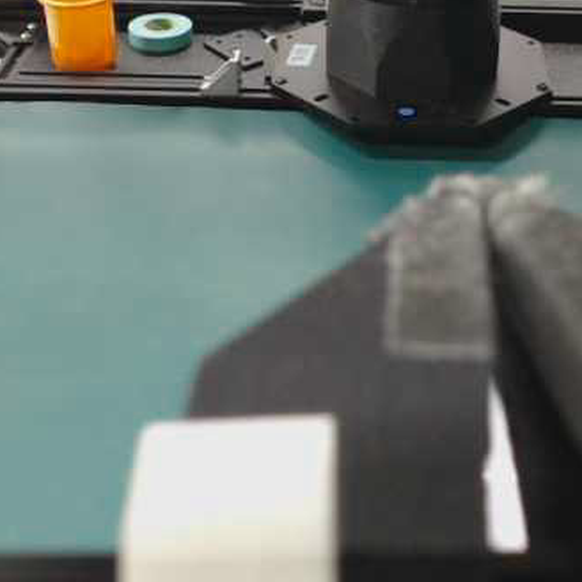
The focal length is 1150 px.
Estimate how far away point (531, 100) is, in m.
0.77
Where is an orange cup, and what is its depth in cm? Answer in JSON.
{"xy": [78, 22], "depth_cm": 79.8}
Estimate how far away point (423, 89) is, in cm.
74.4
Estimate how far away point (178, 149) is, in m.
0.74
